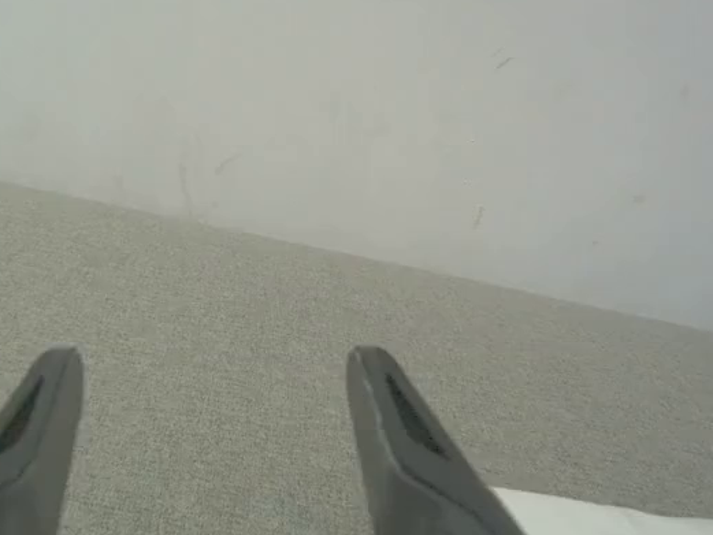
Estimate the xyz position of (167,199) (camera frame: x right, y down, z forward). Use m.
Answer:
(-0.183, -0.066, 0.631)

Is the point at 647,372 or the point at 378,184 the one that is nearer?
the point at 647,372

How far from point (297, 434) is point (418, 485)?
212mm

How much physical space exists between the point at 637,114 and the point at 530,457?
390 millimetres

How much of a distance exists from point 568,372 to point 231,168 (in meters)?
0.36

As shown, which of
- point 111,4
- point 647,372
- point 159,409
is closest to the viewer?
point 159,409

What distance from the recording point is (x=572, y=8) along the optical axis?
1.815 ft

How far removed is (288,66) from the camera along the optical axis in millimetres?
569

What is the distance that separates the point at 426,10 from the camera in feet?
1.80

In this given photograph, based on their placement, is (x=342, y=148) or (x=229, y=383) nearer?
(x=229, y=383)

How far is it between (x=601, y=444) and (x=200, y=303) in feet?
0.68

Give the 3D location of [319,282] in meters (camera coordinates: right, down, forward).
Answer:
(-0.024, 0.009, 0.409)

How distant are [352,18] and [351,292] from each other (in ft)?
0.85

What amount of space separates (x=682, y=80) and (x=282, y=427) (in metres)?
0.47

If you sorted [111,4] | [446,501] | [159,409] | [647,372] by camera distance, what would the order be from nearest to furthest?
[446,501]
[159,409]
[647,372]
[111,4]

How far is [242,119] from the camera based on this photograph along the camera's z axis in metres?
0.59

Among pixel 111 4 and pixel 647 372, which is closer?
pixel 647 372

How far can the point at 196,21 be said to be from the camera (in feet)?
1.79

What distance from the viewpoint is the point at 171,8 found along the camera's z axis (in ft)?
1.77

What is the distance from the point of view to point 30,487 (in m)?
0.08

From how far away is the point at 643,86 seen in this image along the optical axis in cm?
58.7

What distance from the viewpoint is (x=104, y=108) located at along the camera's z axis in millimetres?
583

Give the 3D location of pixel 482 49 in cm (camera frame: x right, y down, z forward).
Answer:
(9.8, -17.5, 56.7)
